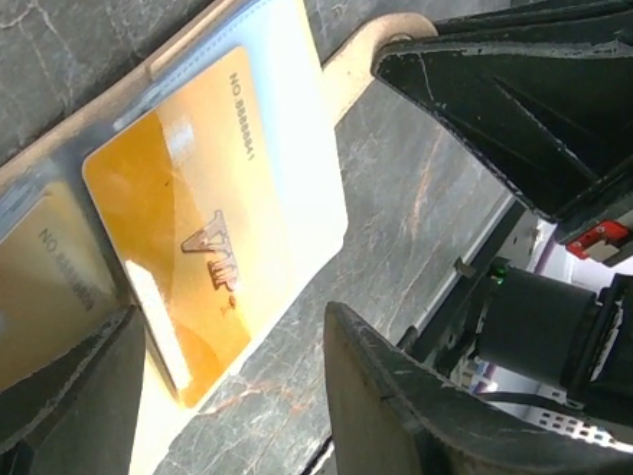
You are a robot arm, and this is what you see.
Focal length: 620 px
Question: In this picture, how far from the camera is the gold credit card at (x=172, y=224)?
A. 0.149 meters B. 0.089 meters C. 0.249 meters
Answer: A. 0.149 meters

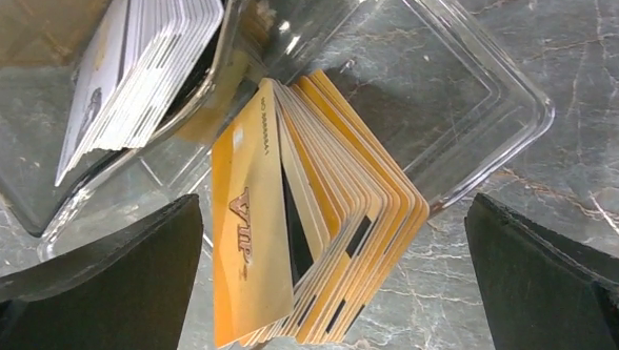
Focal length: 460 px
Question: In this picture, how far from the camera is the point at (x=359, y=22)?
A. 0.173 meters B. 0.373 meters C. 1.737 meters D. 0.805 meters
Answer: A. 0.173 meters

